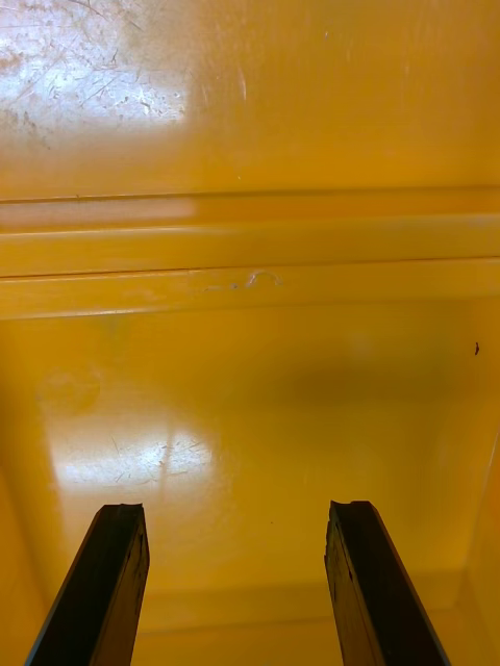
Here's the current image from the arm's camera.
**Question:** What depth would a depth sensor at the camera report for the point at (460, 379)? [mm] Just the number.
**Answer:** 235

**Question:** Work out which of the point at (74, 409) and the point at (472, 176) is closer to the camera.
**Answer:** point at (472, 176)

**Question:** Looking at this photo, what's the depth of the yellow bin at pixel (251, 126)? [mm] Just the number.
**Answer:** 183

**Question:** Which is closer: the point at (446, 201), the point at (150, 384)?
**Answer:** point at (446, 201)

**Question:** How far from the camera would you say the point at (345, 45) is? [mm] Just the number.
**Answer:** 173

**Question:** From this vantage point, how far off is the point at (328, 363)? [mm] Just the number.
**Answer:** 227

